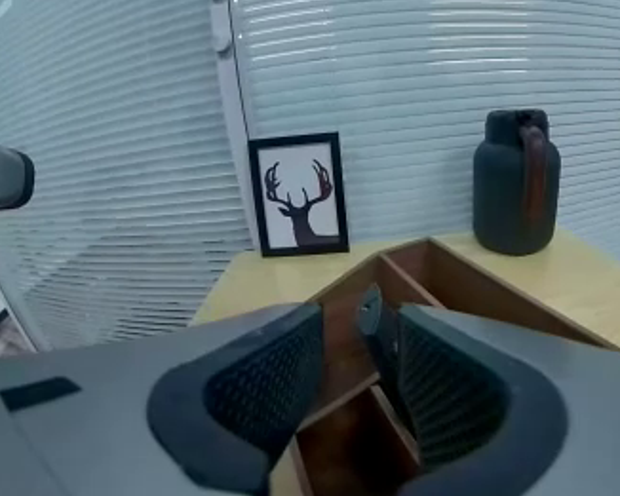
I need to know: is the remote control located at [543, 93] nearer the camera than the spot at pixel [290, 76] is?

no remote control in view

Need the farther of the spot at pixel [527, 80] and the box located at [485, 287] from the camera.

the spot at pixel [527, 80]

